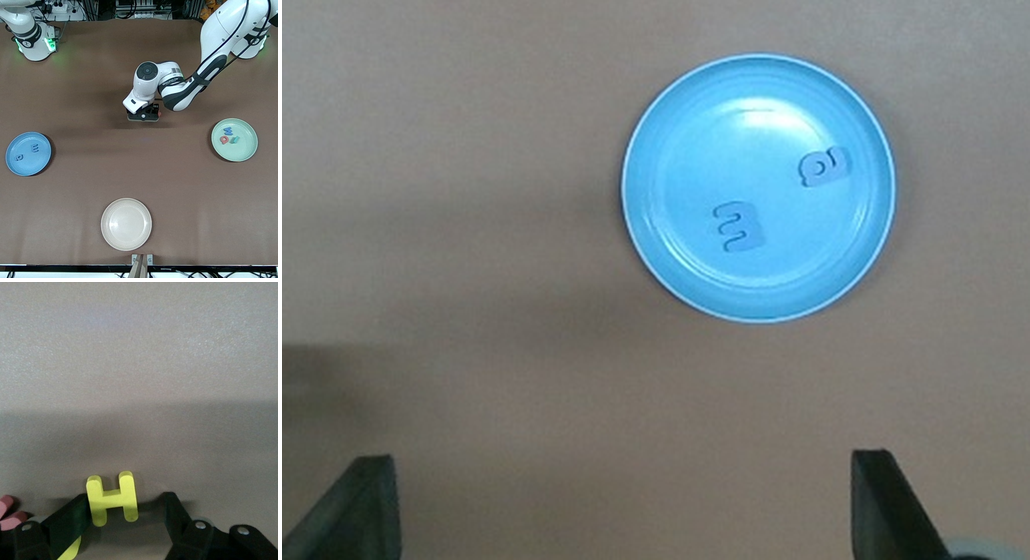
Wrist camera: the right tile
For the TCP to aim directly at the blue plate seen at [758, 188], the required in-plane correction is 2.9 inches to the right and 0.3 inches up.
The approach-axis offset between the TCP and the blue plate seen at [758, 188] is 16.4 inches.
